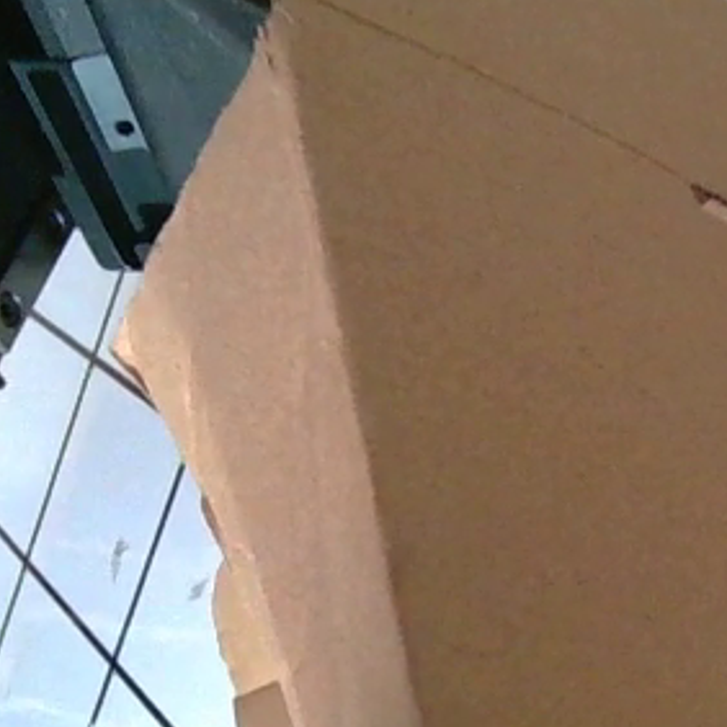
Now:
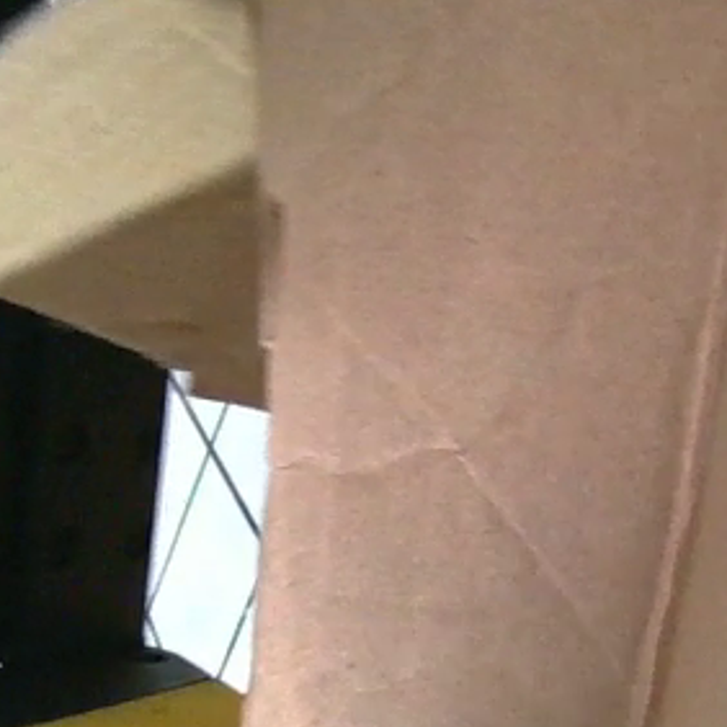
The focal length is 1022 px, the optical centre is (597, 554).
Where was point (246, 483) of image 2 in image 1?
[74, 592]
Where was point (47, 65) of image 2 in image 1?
moved
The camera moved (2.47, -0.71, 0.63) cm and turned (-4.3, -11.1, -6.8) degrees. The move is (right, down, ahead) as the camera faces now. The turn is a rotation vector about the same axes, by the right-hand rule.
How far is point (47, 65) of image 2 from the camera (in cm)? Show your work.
Match in image 1: it moved, so can't triangulate
Depth ≈ 9.9 cm
